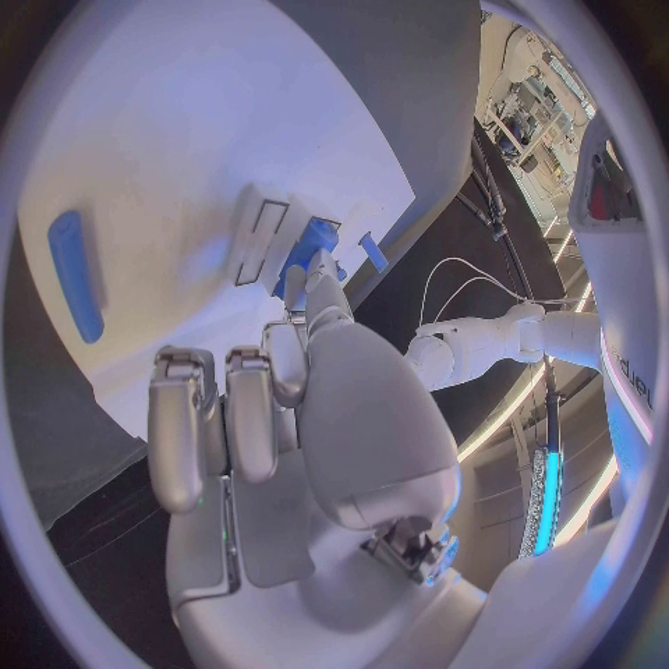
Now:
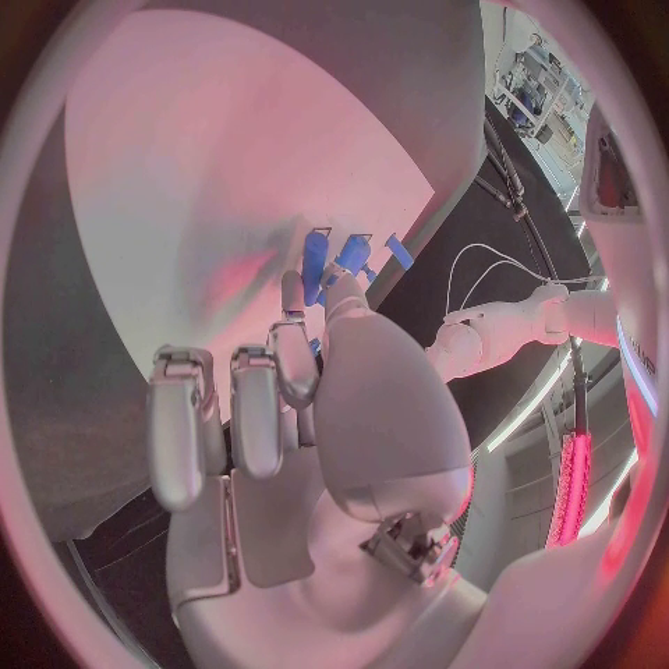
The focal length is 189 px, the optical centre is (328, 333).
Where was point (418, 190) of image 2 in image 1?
[400, 191]
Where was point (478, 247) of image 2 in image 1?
[456, 261]
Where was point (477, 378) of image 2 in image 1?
[447, 391]
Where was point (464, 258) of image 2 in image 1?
[441, 271]
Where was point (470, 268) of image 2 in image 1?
[446, 282]
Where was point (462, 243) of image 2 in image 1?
[439, 256]
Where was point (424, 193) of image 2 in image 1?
[405, 196]
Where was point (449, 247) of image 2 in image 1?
[426, 259]
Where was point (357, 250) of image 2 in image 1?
[322, 237]
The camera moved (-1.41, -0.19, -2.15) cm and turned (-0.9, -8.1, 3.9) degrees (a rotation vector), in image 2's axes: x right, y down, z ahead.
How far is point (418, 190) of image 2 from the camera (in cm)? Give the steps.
In image 1: (400, 191)
Lens distortion: too large to triangulate
Depth by eye ≈ 20.8 cm
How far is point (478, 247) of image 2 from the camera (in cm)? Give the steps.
In image 1: (456, 261)
Lens distortion: too large to triangulate
Depth by eye ≈ 54.1 cm
